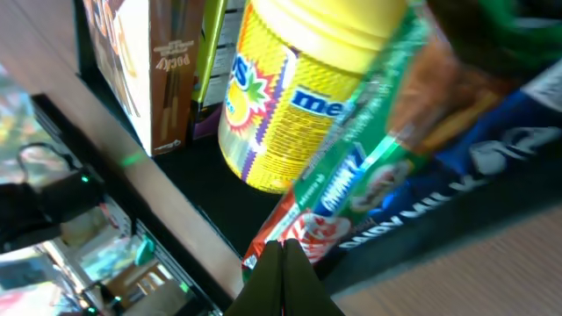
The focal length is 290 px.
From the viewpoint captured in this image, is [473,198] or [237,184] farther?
[237,184]

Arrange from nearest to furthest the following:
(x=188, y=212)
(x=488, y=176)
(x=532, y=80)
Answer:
(x=532, y=80)
(x=488, y=176)
(x=188, y=212)

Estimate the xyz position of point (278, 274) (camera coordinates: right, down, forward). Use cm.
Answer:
(0.0, 2.9, 7.1)

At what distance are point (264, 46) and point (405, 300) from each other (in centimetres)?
20.4

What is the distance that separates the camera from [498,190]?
3.11 inches

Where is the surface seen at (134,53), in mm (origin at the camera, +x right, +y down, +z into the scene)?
(-58, -41, 113)

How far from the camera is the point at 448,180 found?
0.302 feet

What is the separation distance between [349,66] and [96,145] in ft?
1.59

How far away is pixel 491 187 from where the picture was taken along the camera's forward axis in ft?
0.28

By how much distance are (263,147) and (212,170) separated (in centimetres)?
7.6

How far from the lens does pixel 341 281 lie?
0.13m

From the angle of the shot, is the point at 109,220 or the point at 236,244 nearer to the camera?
the point at 236,244

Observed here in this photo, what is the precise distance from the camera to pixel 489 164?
0.08 m

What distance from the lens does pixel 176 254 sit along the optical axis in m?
0.40

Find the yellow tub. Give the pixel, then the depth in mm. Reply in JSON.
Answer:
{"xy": [290, 114], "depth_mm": 92}

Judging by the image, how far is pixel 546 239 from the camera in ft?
0.44

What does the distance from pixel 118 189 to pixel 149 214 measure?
63 mm

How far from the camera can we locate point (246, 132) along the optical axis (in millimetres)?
109
